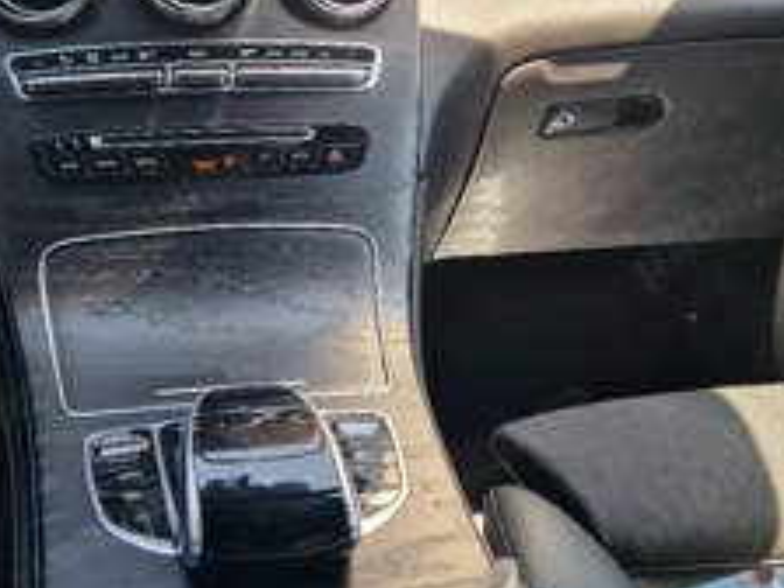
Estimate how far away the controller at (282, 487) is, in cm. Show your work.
Edges: (271, 386), (271, 561)
Actual size: about 8.0 cm
Size in the image = 561 - 386 = 175 px
Focal length: about 930 px
Depth = focal length * actual size / size in the image = 930 * 8.0 / 175 = 42.5 cm
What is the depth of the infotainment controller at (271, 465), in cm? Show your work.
Edges: (271, 386), (271, 561)
Actual size: about 8.0 cm
Size in the image = 561 - 386 = 175 px
Depth = focal length * actual size / size in the image = 930 * 8.0 / 175 = 42.5 cm
